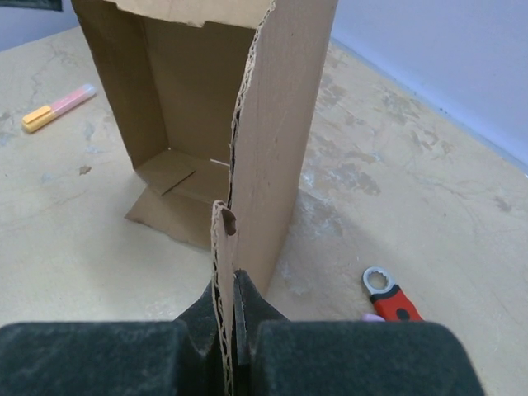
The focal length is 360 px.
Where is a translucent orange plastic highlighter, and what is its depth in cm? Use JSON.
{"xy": [39, 117], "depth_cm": 51.3}
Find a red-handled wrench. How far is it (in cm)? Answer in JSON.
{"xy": [393, 307], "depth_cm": 35.2}
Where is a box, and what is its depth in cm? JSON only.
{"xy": [209, 63], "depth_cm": 34.3}
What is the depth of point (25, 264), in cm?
39.6
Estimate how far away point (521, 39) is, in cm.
43.6
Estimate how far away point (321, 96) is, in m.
0.554
